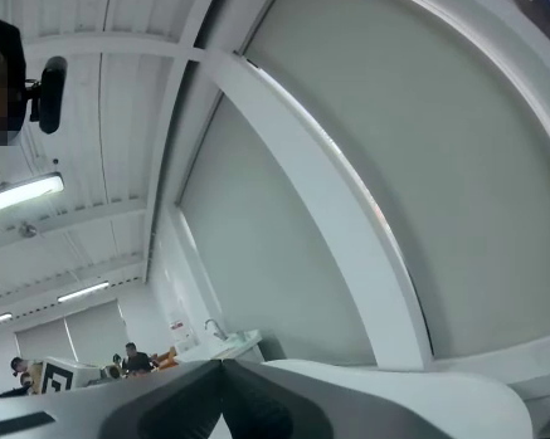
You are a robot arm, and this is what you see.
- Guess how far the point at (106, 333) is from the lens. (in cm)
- 276.0 centimetres.
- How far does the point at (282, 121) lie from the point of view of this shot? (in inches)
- 35.9 inches.
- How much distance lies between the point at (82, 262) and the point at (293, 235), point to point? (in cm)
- 370.7 centimetres.
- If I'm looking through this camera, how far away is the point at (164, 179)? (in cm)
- 203.4 centimetres.
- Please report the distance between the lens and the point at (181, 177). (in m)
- 1.964 metres.
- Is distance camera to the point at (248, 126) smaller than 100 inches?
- Yes.
